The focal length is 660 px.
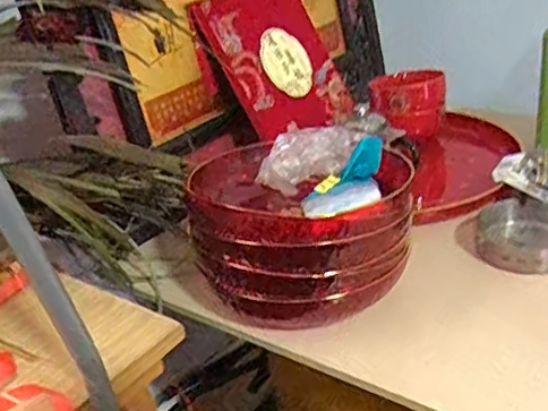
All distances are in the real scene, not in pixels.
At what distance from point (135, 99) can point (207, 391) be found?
0.569 metres

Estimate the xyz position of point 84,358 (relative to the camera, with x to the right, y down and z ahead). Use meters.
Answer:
(-0.121, 0.097, 0.425)

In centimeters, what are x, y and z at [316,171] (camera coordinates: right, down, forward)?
(4.2, -3.4, 65.6)

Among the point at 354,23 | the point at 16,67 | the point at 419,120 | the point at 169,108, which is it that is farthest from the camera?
the point at 354,23

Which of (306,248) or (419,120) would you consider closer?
(306,248)

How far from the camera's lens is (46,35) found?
24.21 inches

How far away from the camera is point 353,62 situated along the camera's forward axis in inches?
41.91

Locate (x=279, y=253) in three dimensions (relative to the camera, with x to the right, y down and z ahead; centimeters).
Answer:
(0.4, 3.9, 53.6)

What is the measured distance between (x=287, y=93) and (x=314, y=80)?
0.045m

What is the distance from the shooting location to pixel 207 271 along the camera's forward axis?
0.583 m

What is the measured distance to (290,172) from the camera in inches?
24.34

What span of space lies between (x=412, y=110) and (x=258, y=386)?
1.729 ft

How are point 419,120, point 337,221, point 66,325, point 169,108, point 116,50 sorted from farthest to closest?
point 419,120, point 169,108, point 116,50, point 337,221, point 66,325

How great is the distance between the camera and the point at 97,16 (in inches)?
27.47

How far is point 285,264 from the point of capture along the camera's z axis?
0.540 m

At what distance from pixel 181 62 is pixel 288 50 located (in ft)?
0.494

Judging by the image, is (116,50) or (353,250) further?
(116,50)

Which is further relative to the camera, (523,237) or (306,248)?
(523,237)

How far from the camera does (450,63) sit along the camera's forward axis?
2.048 m

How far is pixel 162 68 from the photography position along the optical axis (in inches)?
30.39

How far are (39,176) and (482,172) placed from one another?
1.845 ft

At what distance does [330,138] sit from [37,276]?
0.328 m

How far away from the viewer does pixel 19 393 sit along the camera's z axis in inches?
17.98
